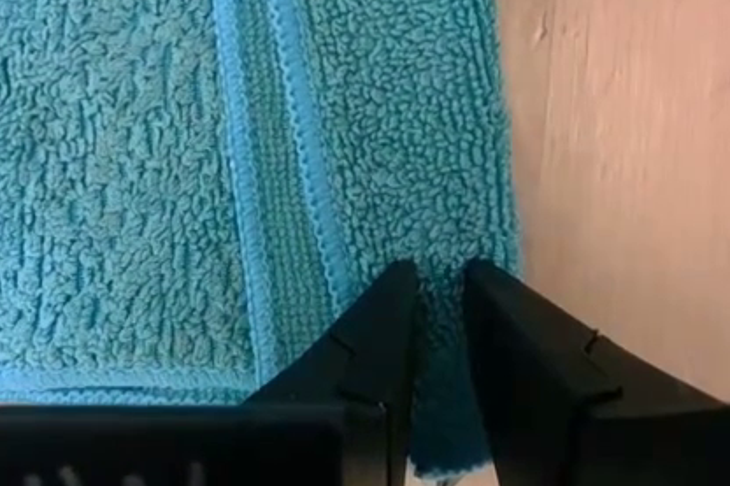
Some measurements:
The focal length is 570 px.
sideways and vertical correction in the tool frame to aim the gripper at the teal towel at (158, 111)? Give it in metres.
0.051 to the left, 0.033 up
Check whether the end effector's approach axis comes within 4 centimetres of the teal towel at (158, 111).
No.
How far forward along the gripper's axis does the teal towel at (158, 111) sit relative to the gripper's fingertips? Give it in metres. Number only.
0.009
